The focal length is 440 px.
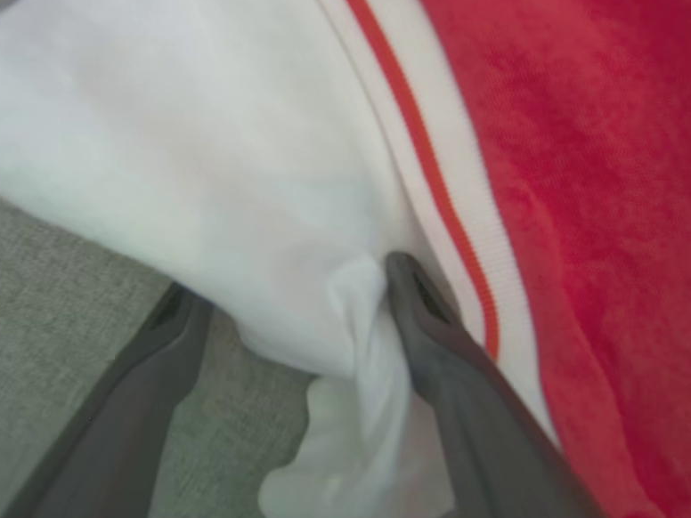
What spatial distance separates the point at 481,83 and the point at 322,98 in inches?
1.23

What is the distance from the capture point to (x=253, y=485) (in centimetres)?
9.2

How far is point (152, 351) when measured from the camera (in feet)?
0.233

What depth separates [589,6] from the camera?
8.9cm

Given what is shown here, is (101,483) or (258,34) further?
(258,34)

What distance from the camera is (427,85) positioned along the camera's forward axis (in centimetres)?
8.6

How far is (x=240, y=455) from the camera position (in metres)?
0.091

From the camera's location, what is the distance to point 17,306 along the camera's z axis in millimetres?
82

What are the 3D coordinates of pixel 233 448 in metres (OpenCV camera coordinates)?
(-0.024, 0.040, 0.090)

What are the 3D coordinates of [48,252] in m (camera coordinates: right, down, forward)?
(-0.061, -0.001, 0.081)

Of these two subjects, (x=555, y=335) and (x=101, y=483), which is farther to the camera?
(x=555, y=335)

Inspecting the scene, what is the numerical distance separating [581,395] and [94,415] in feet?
0.297

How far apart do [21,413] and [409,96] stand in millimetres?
104

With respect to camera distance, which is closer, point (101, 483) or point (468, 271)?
point (101, 483)

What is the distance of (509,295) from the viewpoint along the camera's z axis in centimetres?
9.1

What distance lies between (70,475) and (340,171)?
0.220 ft

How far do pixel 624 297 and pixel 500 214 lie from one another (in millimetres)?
31

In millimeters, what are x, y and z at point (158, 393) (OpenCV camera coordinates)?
(-31, 22, 69)

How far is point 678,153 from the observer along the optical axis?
9.4cm

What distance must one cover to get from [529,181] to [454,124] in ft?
0.063

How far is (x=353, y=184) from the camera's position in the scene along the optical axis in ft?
0.286
